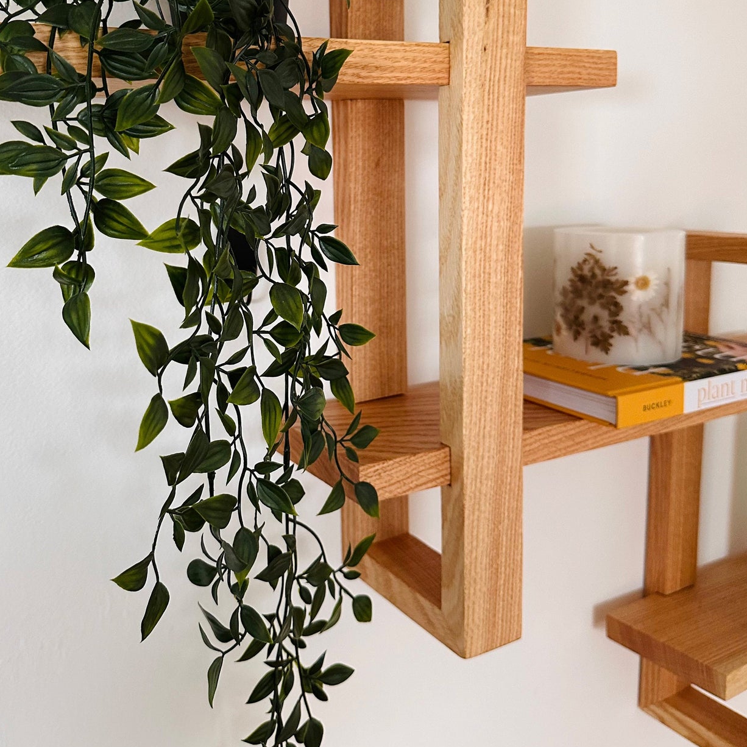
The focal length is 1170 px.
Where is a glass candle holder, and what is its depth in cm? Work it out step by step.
Position in the image: (619, 295)
Endpoints: (598, 226), (639, 364)
Apparent span = √((639 − 598)² + (364 − 226)²) = 144 px
Real span ≈ 11.4 cm
Distance = focal length × real span ÷ apparent span = 1170 × 11.4 ÷ 144 = 92.6 cm
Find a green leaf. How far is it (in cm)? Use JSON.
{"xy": [22, 159], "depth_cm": 59.5}
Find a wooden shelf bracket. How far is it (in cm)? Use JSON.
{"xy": [468, 230], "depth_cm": 77.6}
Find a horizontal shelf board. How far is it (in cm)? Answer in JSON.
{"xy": [362, 64], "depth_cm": 73.6}
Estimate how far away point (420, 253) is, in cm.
96.5
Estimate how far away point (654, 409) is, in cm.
87.8
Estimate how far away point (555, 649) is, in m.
1.079
